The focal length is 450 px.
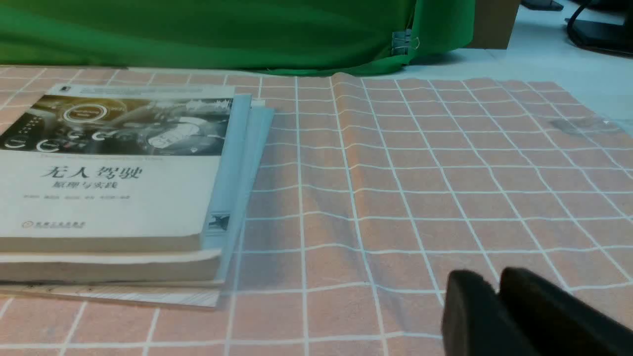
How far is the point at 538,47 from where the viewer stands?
2.341ft

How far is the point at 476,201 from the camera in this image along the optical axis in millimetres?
380

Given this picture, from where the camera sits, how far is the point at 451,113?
519 millimetres

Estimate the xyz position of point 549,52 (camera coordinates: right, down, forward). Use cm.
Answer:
(34.4, -20.7, 69.5)

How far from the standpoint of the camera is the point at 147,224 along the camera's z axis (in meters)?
0.295

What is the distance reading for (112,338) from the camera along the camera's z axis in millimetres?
267

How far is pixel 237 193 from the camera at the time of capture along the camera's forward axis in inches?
13.58

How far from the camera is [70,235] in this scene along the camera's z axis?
0.286 meters

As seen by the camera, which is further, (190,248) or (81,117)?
(81,117)

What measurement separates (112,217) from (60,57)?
1.286ft

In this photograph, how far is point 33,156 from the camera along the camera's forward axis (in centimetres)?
35.4

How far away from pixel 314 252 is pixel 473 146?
8.84 inches

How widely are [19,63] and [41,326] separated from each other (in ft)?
1.488

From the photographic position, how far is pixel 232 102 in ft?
1.428

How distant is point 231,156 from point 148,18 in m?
0.320

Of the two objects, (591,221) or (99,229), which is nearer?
(99,229)

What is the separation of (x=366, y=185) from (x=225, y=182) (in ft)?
0.411

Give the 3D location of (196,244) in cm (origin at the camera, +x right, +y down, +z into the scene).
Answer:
(-8.3, 3.7, 28.8)

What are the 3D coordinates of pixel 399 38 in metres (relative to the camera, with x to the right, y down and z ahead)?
(0.098, -0.197, 0.601)

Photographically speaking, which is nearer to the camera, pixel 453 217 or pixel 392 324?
pixel 392 324

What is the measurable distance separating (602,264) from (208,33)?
511 mm
